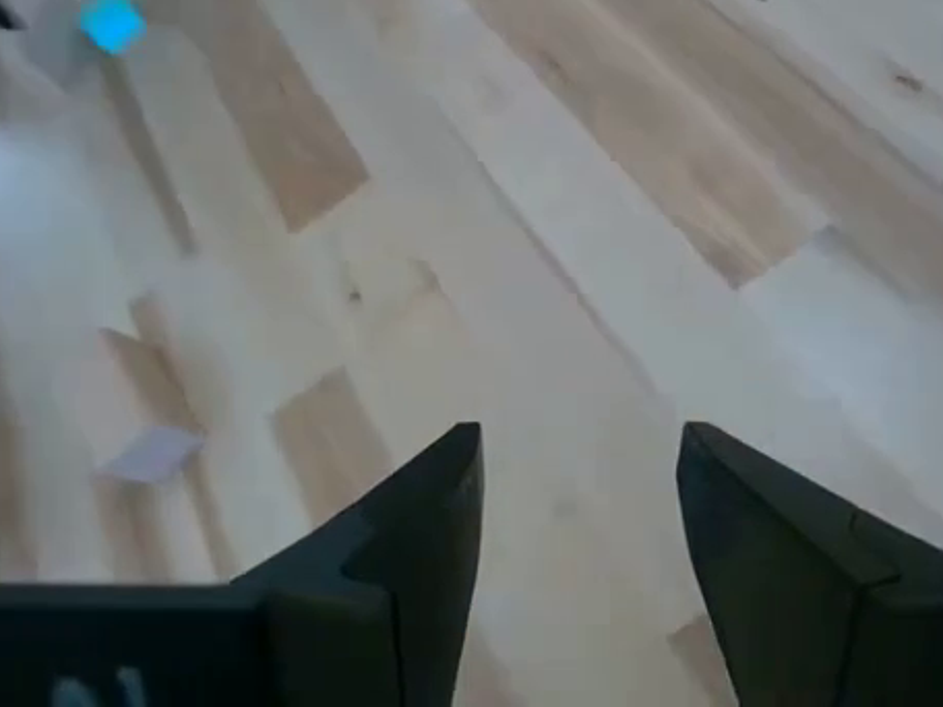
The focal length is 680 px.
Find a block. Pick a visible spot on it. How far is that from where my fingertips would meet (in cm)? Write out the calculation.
Where the fingertips would meet: at (585, 457), depth ≈ 10.9 cm
Block: at (135, 418), depth ≈ 26.1 cm
Ahead = object depth - fingertip depth = 26.1 - 10.9 = 15.2 cm
Right of the fingertips ≈ -16.1 cm
Down from the fingertips ≈ 1.1 cm
Total distance = √(ahead² + right² + down²) = √(15.2² + (-16.1)² + 1.1²) = 22.2 cm
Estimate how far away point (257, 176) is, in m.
0.33
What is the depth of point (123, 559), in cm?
27.4
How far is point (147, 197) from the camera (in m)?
0.35
